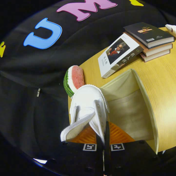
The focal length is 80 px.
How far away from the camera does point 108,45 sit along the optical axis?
0.60m

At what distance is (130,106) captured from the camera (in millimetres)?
285

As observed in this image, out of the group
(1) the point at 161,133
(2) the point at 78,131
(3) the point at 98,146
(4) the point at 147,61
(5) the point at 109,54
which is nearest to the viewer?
(3) the point at 98,146

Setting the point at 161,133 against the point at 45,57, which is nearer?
the point at 161,133

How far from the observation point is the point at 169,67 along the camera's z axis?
20.3cm

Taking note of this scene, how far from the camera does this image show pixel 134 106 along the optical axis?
0.895ft

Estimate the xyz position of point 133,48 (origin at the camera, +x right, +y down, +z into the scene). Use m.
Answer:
(0.172, -0.188, 0.245)

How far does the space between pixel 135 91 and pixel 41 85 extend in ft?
3.18

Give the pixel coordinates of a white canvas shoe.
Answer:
(89, 107)

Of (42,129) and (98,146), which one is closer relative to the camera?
(98,146)

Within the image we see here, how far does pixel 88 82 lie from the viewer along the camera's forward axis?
21.30 inches

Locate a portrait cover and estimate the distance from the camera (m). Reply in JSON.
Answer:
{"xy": [118, 55], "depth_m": 0.324}

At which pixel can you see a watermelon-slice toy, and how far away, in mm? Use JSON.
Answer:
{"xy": [73, 79], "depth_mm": 486}

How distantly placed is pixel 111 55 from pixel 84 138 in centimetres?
41.1

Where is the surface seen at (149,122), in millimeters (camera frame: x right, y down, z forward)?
(220, 146, 208)

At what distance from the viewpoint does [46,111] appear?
84.0 centimetres

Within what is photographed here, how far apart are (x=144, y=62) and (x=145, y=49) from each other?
91 mm

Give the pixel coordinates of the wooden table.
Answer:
(172, 107)

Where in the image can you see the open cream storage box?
(140,88)

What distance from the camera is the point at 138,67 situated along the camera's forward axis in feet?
1.04

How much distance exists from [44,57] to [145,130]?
3.000ft

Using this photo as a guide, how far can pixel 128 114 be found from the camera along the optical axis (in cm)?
28.1
